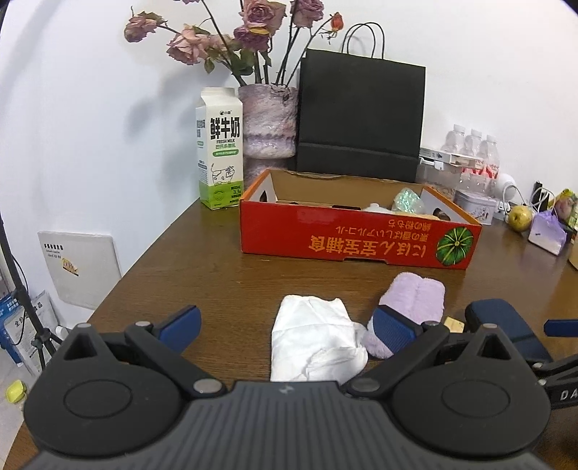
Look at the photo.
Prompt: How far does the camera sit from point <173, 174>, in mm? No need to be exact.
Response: About 641 mm.

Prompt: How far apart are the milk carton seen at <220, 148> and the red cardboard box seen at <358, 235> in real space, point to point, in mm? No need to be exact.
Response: About 296 mm.

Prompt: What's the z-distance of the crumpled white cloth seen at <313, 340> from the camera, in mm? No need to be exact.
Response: About 187 mm.

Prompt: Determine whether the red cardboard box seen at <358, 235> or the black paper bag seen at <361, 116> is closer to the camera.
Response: The red cardboard box.

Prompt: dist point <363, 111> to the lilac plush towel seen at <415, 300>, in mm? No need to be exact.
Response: About 411 mm.

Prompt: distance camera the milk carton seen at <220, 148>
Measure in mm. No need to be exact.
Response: About 459 mm.

